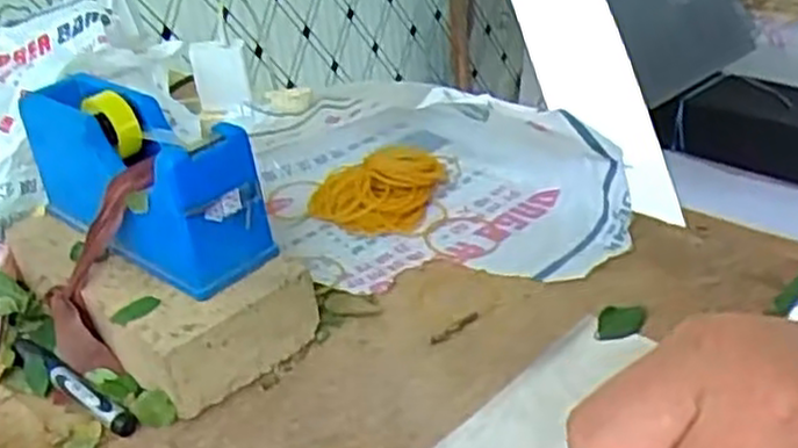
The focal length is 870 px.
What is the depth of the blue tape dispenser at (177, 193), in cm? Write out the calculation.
Edge pixels: (18, 102), (277, 251)
Physical size across the line of sight ≈ 20.6 cm
Size in the image = √((277 − 18)² + (251 − 102)²) = 299 px
Depth = focal length × physical size ÷ size in the image = 870 × 20.6 ÷ 299 = 59.9 cm
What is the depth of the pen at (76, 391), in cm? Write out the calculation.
Edge pixels: (14, 342), (135, 431)
Physical size across the line of sight ≈ 9.6 cm
Size in the image = √((135 − 14)² + (431 − 342)²) = 150 px
Depth = focal length × physical size ÷ size in the image = 870 × 9.6 ÷ 150 = 55.7 cm
